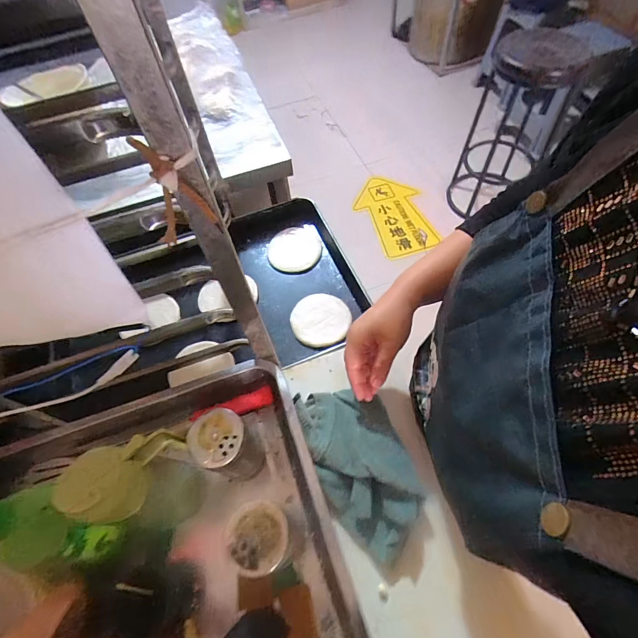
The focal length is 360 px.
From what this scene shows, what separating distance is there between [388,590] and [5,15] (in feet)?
2.657

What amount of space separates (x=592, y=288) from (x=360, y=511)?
0.336 metres

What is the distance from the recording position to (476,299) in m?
0.298

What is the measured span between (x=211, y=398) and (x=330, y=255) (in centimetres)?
43.8

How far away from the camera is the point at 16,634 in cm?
27.4

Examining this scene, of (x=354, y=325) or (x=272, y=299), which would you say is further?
(x=272, y=299)

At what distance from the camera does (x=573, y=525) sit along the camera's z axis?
0.554ft

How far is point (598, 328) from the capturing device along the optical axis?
7.70 inches

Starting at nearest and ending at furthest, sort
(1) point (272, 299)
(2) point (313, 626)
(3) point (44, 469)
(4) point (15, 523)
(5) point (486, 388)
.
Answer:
(5) point (486, 388), (4) point (15, 523), (2) point (313, 626), (3) point (44, 469), (1) point (272, 299)

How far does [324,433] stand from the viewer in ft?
1.503

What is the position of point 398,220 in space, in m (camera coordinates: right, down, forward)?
(0.412, -0.511, 1.895)

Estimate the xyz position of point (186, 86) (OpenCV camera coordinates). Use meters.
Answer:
(-0.217, -0.382, 0.597)

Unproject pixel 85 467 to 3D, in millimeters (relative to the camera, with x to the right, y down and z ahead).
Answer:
(-207, 132, 323)

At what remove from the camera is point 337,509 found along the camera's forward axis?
440mm

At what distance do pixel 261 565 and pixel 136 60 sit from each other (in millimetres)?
387

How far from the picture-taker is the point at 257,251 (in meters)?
0.847

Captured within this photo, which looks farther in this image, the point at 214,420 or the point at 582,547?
the point at 214,420

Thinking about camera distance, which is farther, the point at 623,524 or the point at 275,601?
the point at 275,601

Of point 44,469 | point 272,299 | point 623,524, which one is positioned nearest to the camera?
point 623,524

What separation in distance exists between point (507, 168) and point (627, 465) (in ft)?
6.808

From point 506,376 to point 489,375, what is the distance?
17 millimetres

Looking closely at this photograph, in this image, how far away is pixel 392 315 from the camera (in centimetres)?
43.0

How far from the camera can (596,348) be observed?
0.197m
